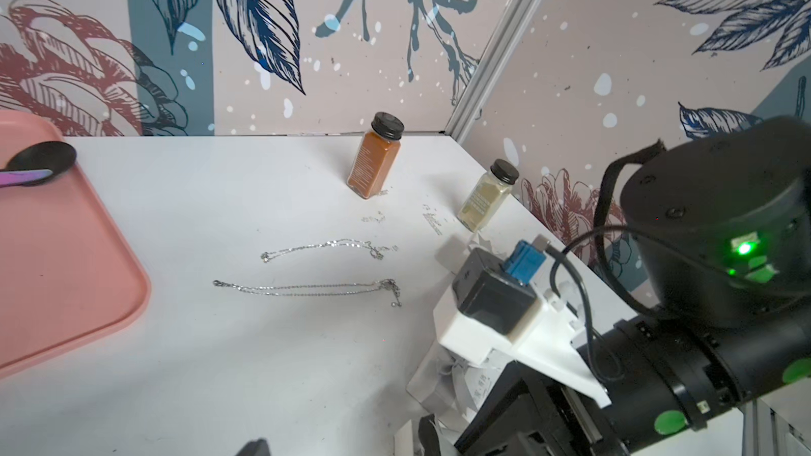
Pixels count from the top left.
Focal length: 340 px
Is the left half of the image free of the part of the pink tray near (24,278)? -> no
If a robot that mixes up left and right were told to grab the one on the right in this view, which of the black spoon near (41,161) or the orange spice jar near (381,142) would it grab? -> the black spoon
A person faces the camera. To push the orange spice jar near (381,142) toward the black spoon near (41,161), which way should they slide it, their right or left? -> right
